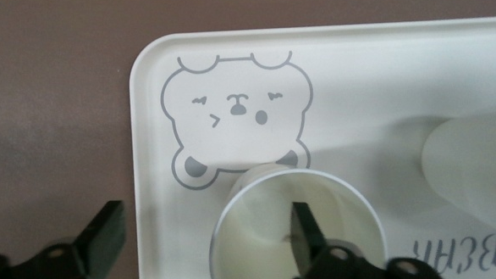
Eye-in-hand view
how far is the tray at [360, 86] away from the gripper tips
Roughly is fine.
approx. 0.14 metres

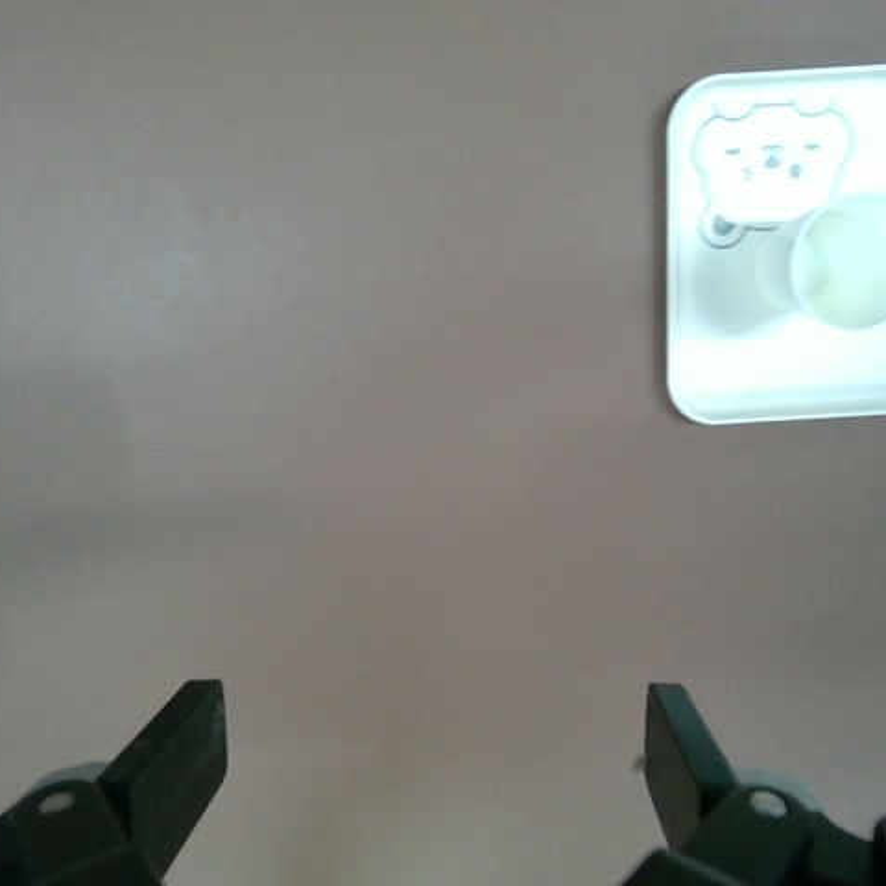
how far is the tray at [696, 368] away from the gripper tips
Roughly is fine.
approx. 0.38 metres

